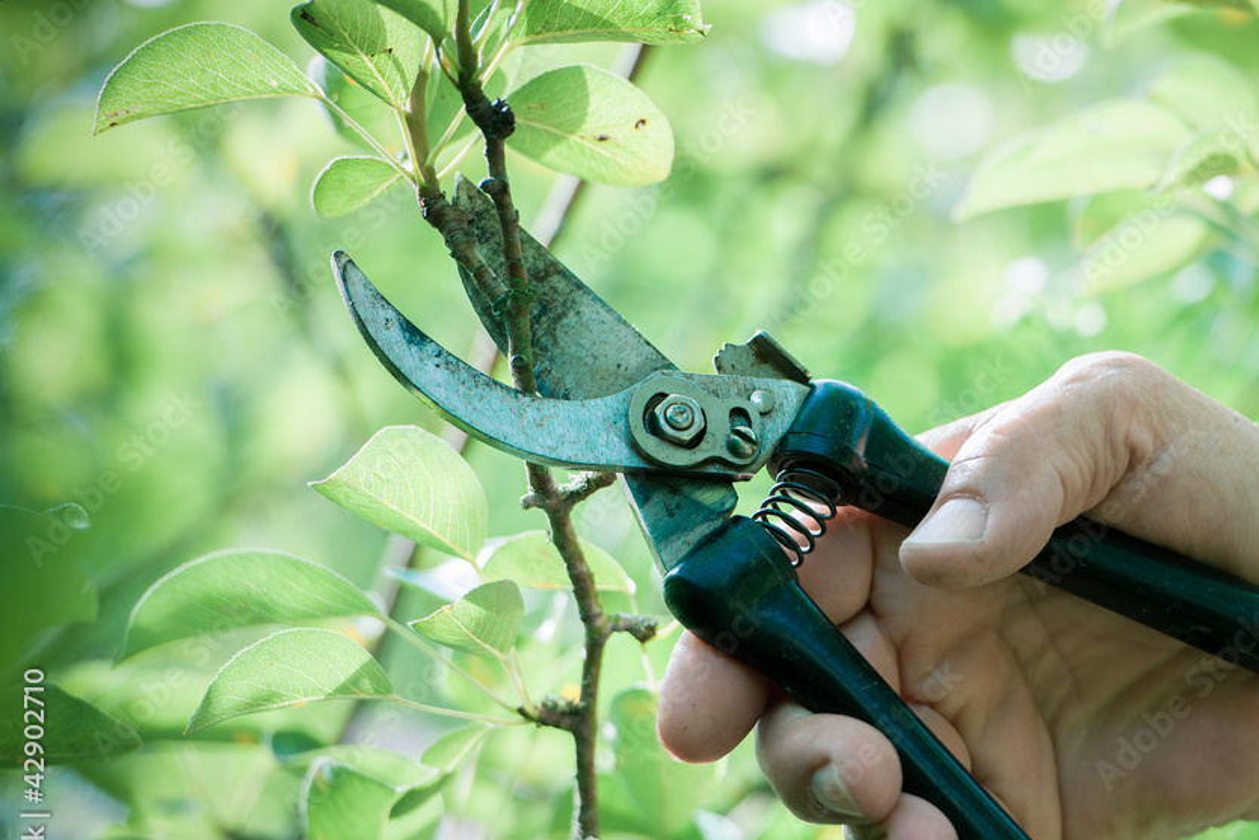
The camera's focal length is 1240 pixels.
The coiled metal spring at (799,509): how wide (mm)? 13 mm.
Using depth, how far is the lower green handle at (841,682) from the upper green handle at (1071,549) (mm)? 57 mm.
